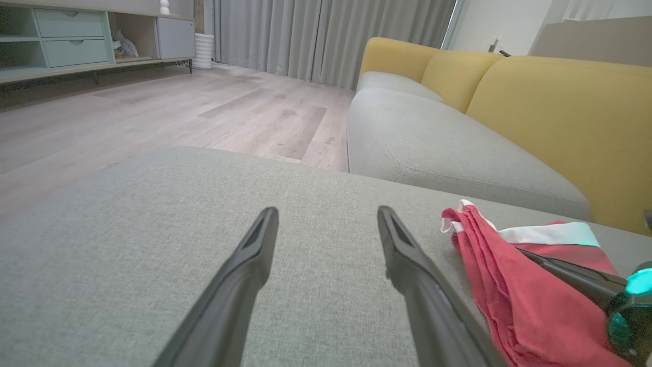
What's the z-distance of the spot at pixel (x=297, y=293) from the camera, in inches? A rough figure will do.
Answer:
7 in from the camera.
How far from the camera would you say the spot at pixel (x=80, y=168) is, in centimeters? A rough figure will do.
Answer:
Looks like 87 cm.
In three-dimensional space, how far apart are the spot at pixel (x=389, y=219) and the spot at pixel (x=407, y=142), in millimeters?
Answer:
Roughly 593 mm.
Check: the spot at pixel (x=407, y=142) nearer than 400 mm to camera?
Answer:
no
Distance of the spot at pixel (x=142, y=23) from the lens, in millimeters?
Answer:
It's 1893 mm away.
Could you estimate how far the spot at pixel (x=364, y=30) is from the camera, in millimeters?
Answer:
It's 3092 mm away.
